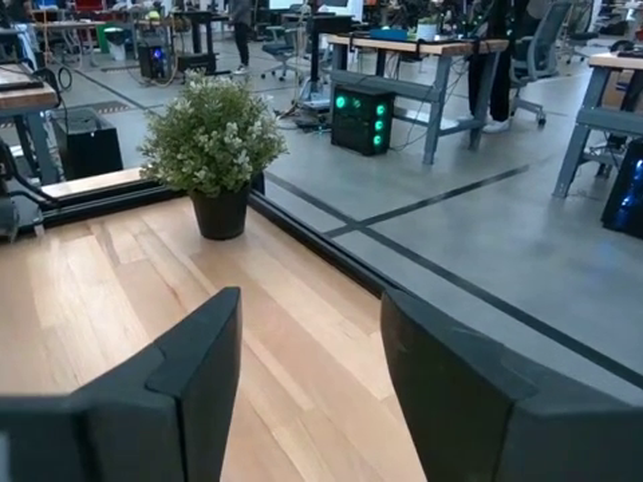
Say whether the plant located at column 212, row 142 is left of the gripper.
yes

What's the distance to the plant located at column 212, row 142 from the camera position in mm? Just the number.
521

